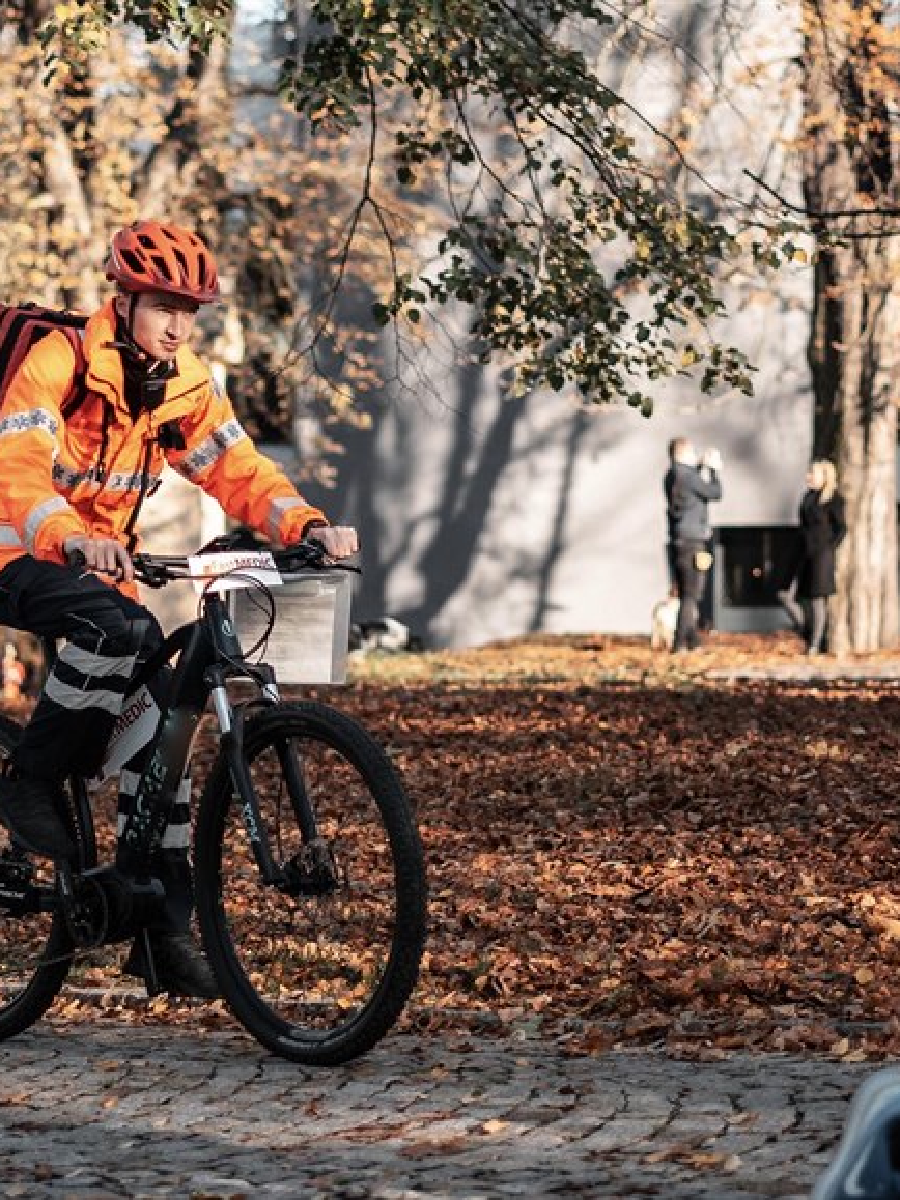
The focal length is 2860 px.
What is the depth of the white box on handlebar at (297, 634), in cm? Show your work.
Endpoints: (227, 609), (351, 609)
True size ≈ 28.5 cm
Size in the image = 351 - 227 = 124 px
Depth = focal length × true size / size in the image = 2860 × 28.5 / 124 = 657.3 cm
